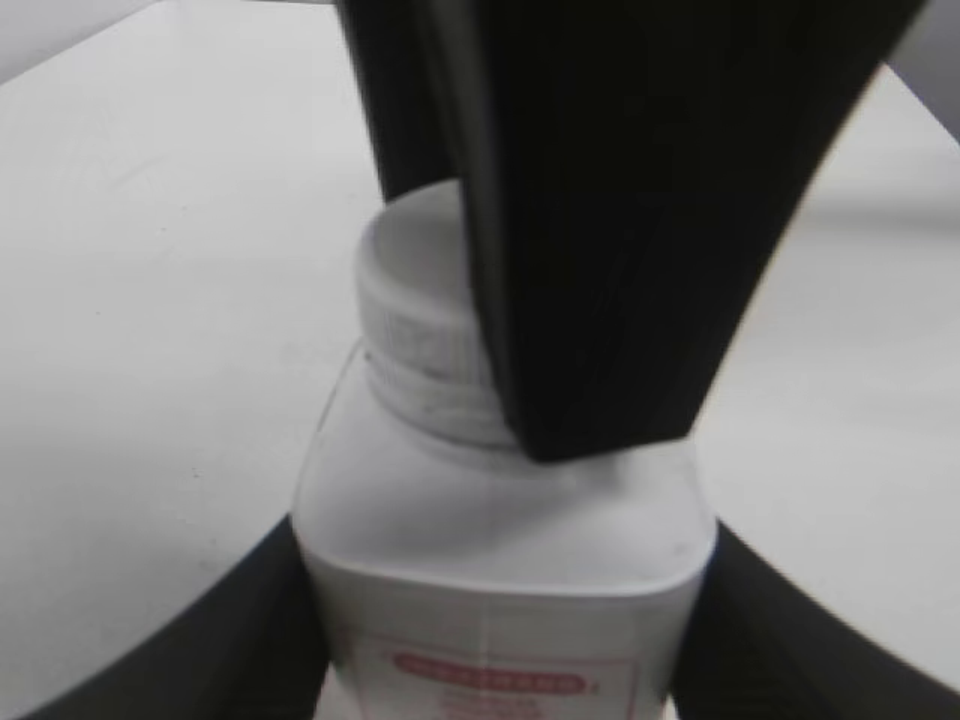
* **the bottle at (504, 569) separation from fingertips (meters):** 0.033
